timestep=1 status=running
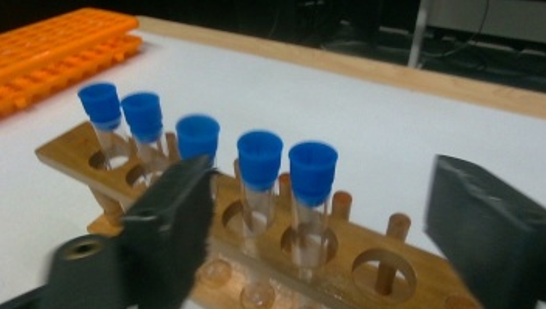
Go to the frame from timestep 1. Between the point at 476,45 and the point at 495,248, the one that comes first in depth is the point at 495,248.
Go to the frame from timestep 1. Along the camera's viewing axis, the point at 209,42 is 57.0 centimeters out.
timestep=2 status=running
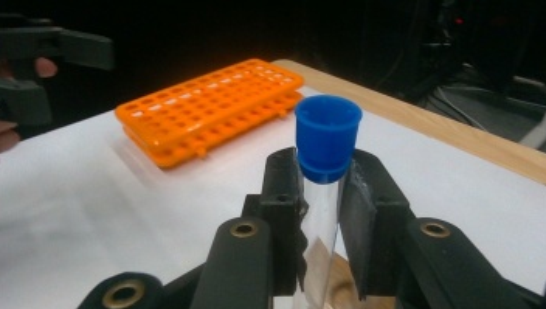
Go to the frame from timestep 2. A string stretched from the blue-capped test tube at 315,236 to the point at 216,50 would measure 140.5 centimeters.
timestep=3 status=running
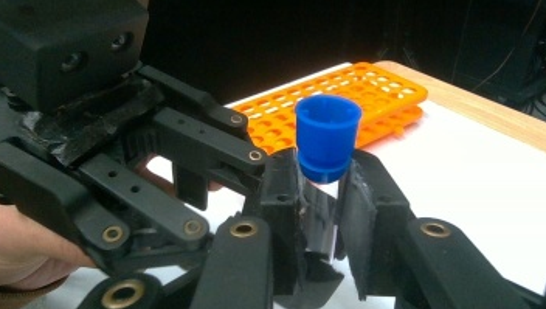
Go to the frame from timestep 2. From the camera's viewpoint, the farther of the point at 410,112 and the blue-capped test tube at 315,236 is the point at 410,112.
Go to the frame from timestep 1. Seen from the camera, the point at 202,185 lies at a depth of 8.5 centimeters.
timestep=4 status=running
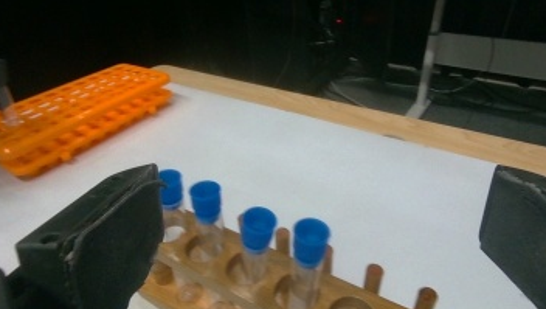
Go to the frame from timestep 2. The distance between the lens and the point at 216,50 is 139.5 centimeters.
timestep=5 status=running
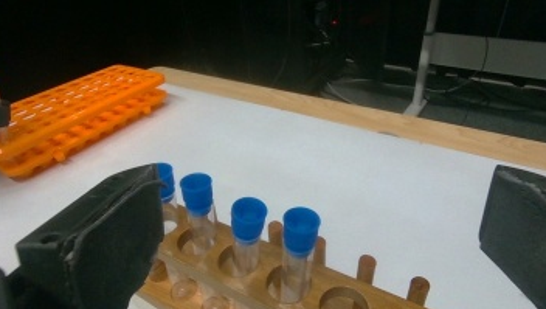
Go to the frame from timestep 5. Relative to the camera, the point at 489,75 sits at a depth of 185.7 centimeters.
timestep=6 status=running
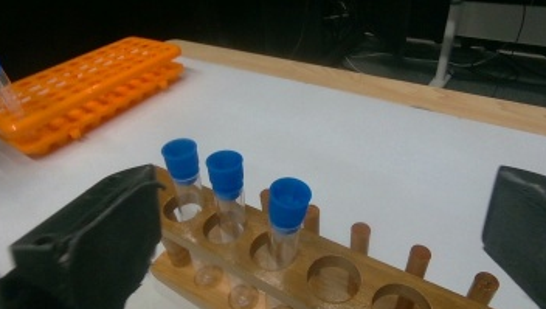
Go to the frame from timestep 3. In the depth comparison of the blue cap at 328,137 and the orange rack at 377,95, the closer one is the blue cap.
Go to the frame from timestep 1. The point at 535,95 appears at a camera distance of 39.0 centimeters.
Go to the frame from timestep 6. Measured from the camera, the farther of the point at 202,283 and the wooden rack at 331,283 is the point at 202,283.
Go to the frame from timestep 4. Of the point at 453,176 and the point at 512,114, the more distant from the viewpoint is the point at 512,114.
